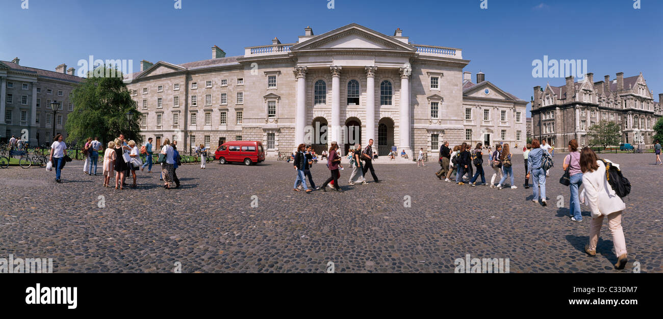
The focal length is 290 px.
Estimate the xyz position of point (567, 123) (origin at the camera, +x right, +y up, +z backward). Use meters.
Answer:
(57.33, 8.74, -69.75)

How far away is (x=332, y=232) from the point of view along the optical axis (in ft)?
17.0

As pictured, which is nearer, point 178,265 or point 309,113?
point 178,265

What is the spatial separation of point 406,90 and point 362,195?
27347 mm

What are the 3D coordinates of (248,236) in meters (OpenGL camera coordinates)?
(-1.40, -1.31, -4.86)

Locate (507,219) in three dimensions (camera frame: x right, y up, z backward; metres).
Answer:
(3.75, -1.28, -6.12)

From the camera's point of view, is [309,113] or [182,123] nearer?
[309,113]

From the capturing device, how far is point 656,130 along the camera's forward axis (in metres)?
69.9

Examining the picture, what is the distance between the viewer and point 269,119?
36562 mm

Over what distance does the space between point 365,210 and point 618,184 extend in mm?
4547

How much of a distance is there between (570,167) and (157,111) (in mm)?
52713

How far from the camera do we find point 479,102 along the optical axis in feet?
156

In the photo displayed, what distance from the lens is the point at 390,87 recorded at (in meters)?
35.5

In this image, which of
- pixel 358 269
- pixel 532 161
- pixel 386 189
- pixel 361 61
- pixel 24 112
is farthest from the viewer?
pixel 24 112

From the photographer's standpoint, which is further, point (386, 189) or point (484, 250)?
point (386, 189)

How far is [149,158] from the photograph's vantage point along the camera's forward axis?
53.4 ft

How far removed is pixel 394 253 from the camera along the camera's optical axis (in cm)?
410

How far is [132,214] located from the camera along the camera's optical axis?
6.29 meters

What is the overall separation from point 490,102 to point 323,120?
3047cm

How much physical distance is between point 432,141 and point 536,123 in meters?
60.7

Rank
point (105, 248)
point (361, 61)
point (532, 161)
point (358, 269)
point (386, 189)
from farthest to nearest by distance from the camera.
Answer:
point (361, 61) → point (386, 189) → point (532, 161) → point (105, 248) → point (358, 269)

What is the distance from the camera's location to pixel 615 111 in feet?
250

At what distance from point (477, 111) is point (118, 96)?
52.3m
